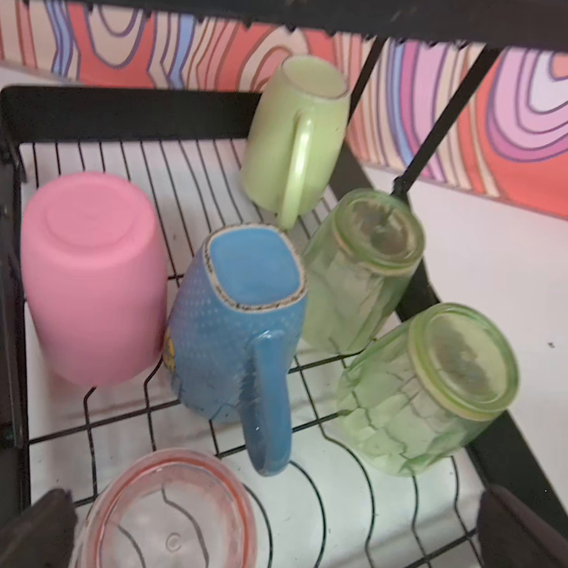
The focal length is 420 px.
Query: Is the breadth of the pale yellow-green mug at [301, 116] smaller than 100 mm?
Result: yes
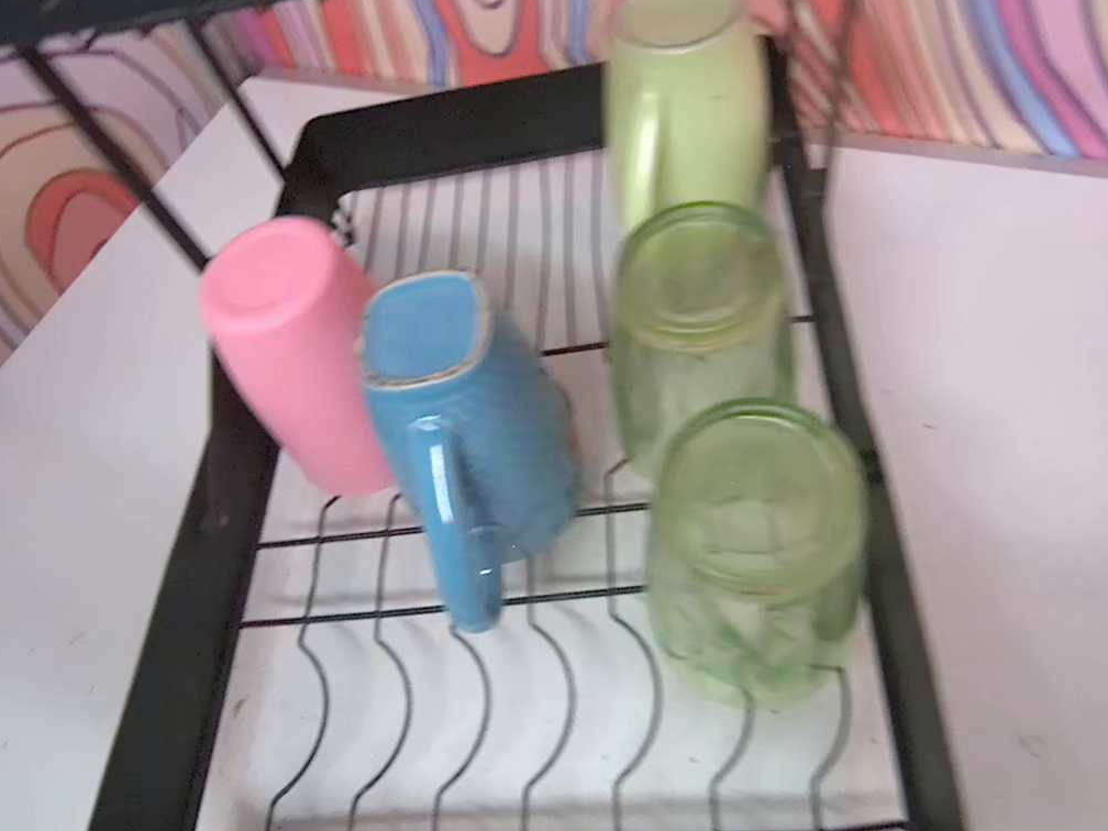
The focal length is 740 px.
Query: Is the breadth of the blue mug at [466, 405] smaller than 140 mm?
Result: yes
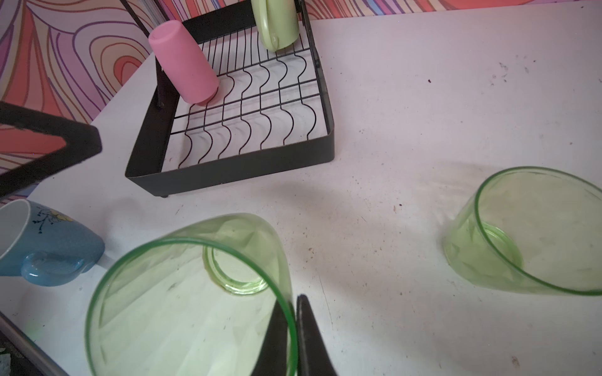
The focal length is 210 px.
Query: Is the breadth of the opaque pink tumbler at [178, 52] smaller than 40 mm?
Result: no
